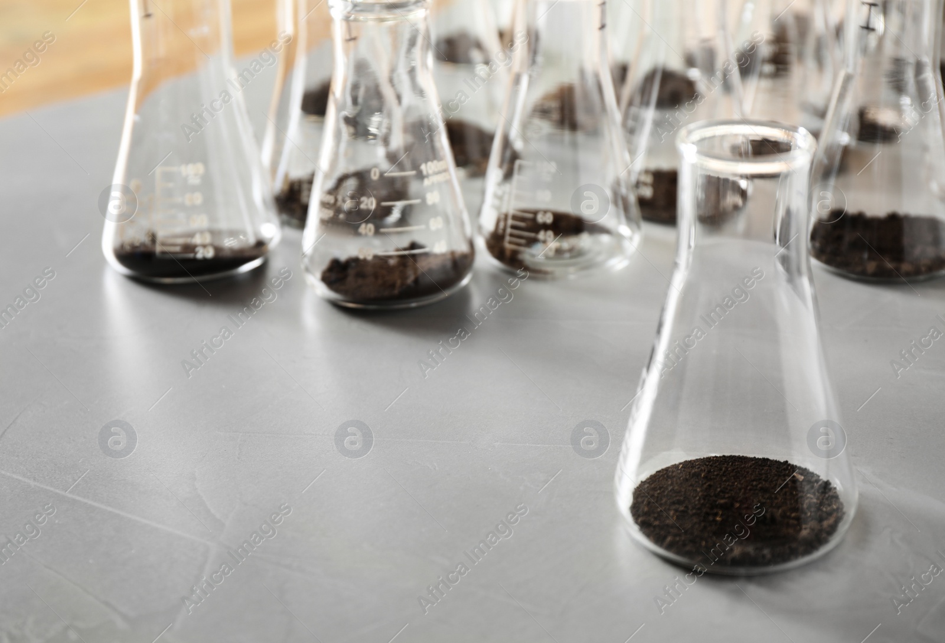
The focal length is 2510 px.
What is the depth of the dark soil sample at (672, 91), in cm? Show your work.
Edges: (639, 90), (697, 91)
Actual size ≈ 2.0 cm
Apparent size = sqrt((697 - 639)^2 + (91 - 90)^2) = 58 px
Depth = focal length * actual size / apparent size = 2510 * 2.0 / 58 = 86.6 cm
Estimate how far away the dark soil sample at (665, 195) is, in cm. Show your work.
Edges: (637, 194), (746, 200)
Actual size ≈ 3.8 cm
Apparent size = sqrt((746 - 637)^2 + (200 - 194)^2) = 109 px
Depth = focal length * actual size / apparent size = 2510 * 3.8 / 109 = 87.5 cm
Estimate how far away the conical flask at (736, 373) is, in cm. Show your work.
Edges: (736, 119), (736, 573)
Actual size ≈ 12.5 cm
Apparent size = 573 - 119 = 454 px
Depth = focal length * actual size / apparent size = 2510 * 12.5 / 454 = 69.1 cm
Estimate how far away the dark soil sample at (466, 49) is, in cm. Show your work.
Edges: (434, 54), (489, 54)
Actual size ≈ 2.1 cm
Apparent size = 489 - 434 = 55 px
Depth = focal length * actual size / apparent size = 2510 * 2.1 / 55 = 95.8 cm
